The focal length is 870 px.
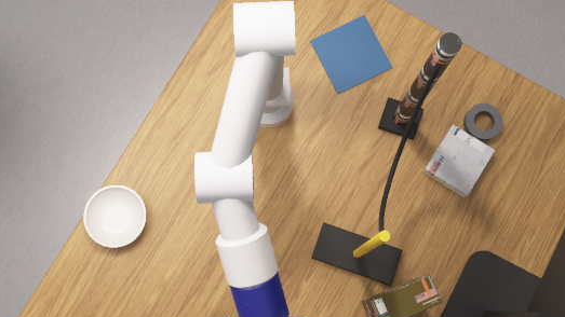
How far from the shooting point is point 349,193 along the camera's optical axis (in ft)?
4.451

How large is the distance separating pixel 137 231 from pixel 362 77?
1.392 feet

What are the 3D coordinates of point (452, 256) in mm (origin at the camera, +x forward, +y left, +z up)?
(1342, -258, -148)

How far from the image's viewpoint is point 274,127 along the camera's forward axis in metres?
1.373

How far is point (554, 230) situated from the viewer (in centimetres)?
134.9

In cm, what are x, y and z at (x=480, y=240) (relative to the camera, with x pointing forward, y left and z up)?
(134.6, -30.2, -12.6)

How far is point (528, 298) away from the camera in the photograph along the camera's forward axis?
1.322m

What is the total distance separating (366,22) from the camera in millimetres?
1398

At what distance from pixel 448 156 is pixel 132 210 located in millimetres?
492

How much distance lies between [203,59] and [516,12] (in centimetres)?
120.4

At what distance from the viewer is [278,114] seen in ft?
4.399

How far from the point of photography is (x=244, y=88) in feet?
3.083

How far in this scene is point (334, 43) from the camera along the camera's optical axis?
1392 millimetres

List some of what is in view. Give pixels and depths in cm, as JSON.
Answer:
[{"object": "bowl", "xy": [115, 216], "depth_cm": 134.5}, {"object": "box", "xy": [459, 161], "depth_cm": 133.7}, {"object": "tile", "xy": [351, 54], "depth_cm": 138.9}]
